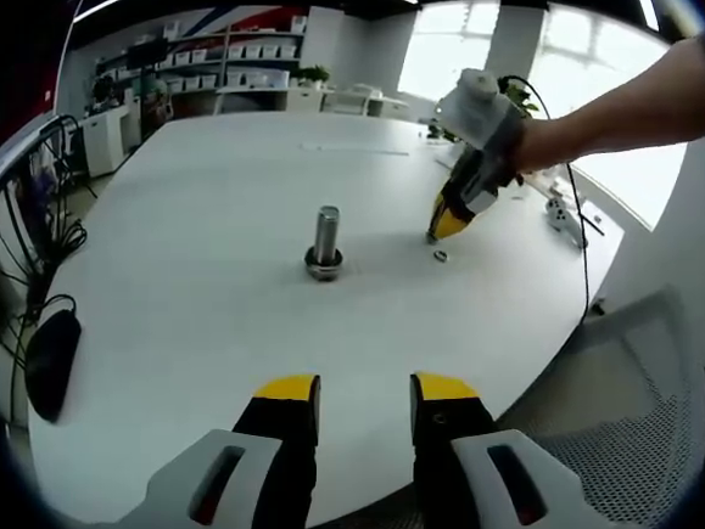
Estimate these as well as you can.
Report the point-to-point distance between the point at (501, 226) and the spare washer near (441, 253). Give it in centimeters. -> ~20.4 cm
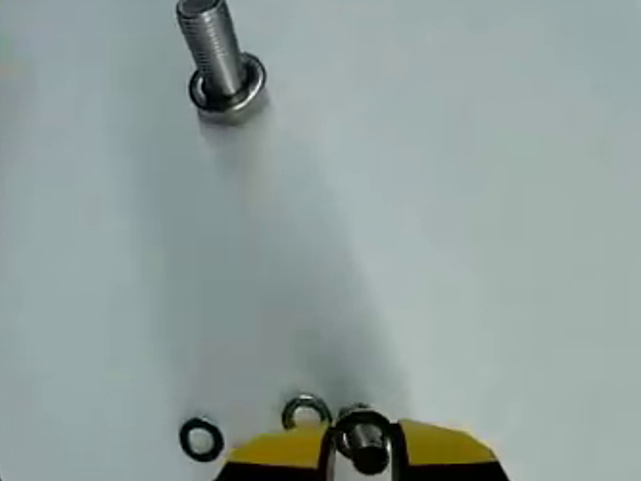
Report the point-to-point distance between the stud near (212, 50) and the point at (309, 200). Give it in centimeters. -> ~7.6 cm
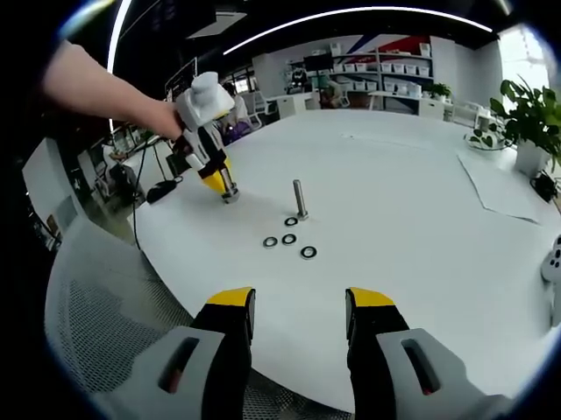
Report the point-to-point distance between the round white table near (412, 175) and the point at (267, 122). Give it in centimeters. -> ~354.6 cm
